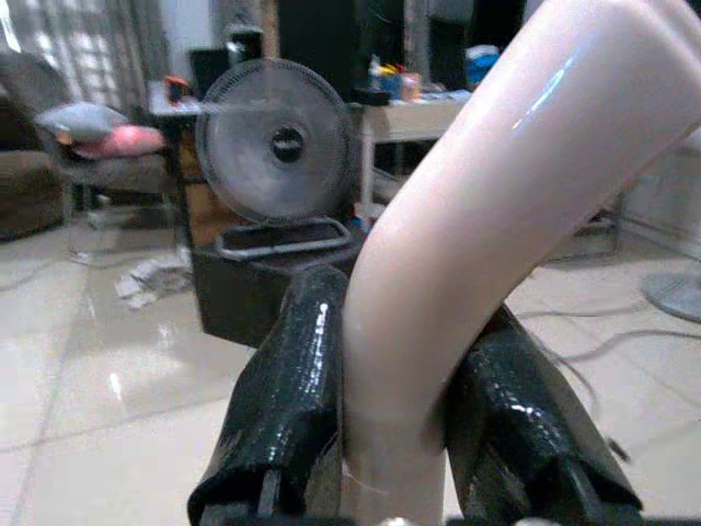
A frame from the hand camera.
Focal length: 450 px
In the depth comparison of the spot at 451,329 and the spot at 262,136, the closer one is the spot at 451,329.
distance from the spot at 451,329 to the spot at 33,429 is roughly 134 cm
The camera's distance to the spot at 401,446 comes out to 7 cm.
